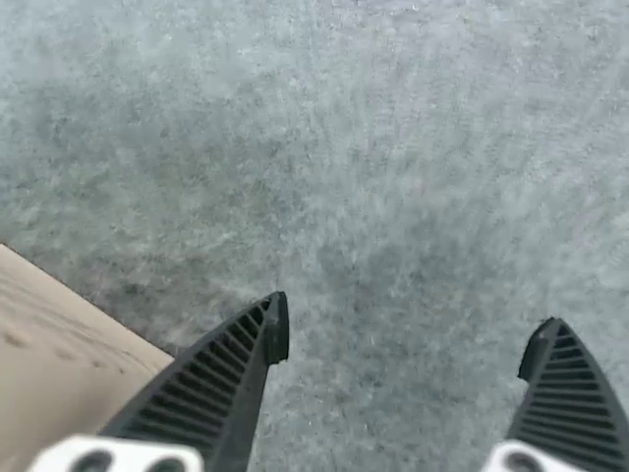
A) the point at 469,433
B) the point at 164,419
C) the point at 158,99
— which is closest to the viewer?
the point at 164,419

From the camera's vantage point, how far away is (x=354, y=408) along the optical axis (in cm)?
18.0

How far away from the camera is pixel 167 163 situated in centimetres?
21.4

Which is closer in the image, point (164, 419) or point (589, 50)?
point (164, 419)

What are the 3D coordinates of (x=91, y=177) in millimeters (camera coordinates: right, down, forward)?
(-102, -26, 210)

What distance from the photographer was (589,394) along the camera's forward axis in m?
0.091

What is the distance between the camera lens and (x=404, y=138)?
0.732 ft

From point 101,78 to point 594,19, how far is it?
0.893ft

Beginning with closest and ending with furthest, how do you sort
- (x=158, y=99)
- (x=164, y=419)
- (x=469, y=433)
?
(x=164, y=419), (x=469, y=433), (x=158, y=99)

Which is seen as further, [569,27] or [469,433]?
[569,27]

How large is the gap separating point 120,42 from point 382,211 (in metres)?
0.165

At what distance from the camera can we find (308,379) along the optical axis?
18.3cm

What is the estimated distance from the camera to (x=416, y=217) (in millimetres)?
208

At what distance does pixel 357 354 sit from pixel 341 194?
73 millimetres

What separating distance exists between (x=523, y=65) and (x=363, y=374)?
0.183 m

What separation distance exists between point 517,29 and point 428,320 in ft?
0.569

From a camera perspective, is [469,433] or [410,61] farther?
[410,61]

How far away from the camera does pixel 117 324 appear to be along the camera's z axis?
0.604 feet

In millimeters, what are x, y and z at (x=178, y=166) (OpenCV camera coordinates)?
(-63, -31, 214)

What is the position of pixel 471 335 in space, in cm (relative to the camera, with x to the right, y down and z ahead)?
(6.8, 4.4, 19.1)

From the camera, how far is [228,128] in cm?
22.2

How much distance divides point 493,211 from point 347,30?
0.125 meters

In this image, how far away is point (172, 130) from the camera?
0.220 m
